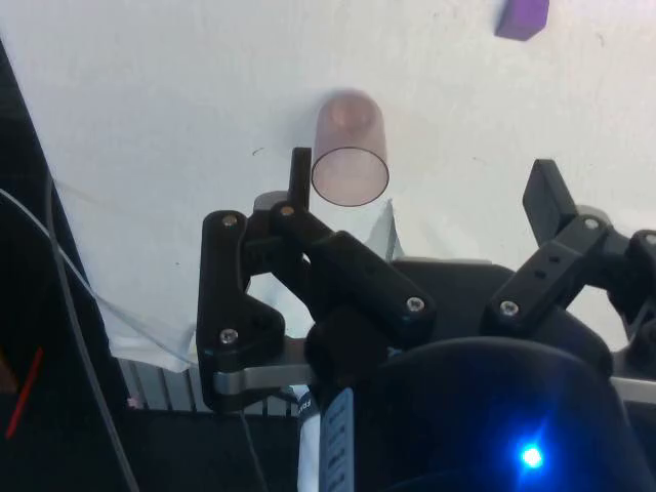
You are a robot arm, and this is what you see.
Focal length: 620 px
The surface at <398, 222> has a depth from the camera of 28.1in.
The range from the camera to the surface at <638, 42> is 21.5in.
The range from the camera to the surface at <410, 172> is 26.2in.
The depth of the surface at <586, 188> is 26.6in.
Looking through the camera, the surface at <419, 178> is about 26.4in away.
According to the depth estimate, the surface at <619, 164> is 25.6in from the camera.
